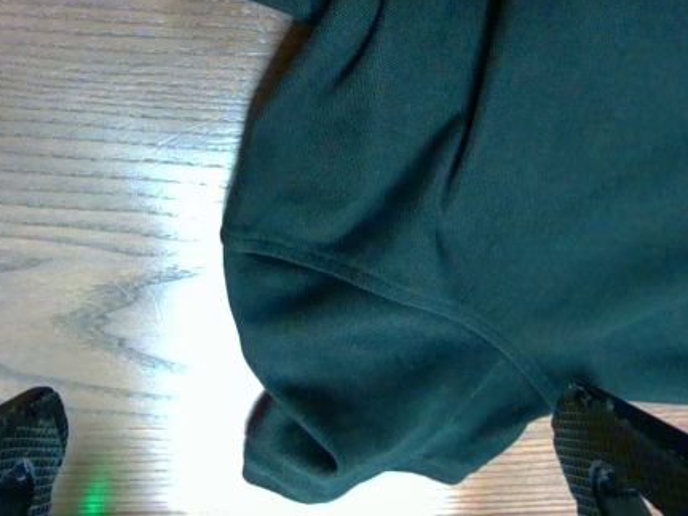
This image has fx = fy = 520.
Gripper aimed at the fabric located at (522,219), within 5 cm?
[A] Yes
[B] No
[B] No
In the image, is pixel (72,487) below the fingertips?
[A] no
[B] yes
[B] yes
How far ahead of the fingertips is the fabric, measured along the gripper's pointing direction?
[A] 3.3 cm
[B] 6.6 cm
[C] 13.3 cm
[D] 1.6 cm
[C] 13.3 cm
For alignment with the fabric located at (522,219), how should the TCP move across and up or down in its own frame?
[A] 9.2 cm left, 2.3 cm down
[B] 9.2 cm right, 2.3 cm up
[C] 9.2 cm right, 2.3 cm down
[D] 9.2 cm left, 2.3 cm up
[C] 9.2 cm right, 2.3 cm down
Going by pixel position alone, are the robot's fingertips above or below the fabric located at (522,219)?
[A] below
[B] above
[A] below
